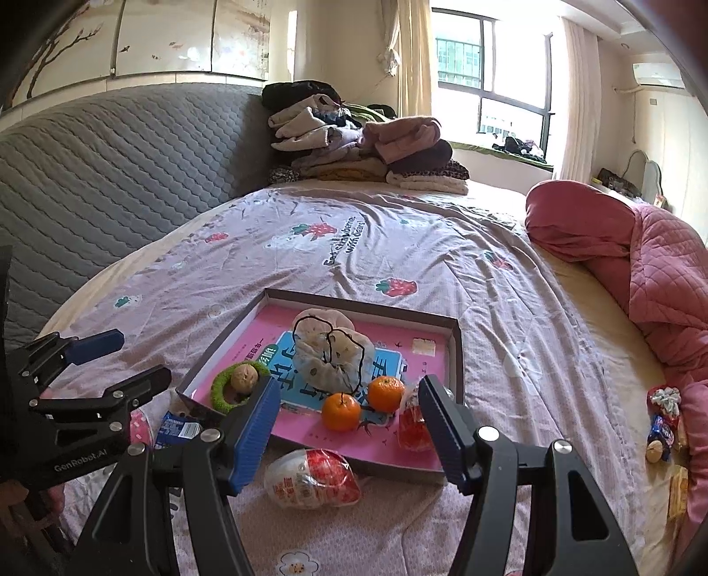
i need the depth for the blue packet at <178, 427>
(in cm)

The camera is 22.4 centimetres from the blue packet at <178, 427>.

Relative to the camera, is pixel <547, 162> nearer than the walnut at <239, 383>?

no

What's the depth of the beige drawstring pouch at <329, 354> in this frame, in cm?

Close to 31.3 centimetres.

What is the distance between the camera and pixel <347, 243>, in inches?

Its depth is about 23.5 inches.

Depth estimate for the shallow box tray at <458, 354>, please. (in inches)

Roughly 12.6 inches.

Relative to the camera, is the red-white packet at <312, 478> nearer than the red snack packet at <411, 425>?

yes

